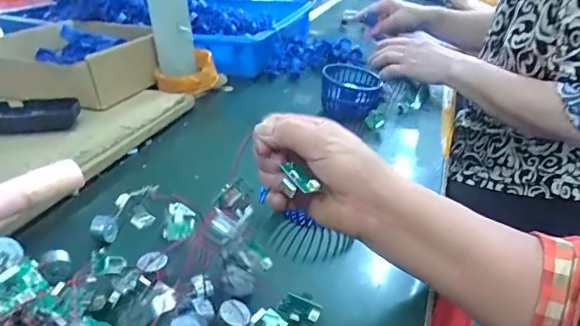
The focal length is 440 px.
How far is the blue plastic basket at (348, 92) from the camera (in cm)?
67.3
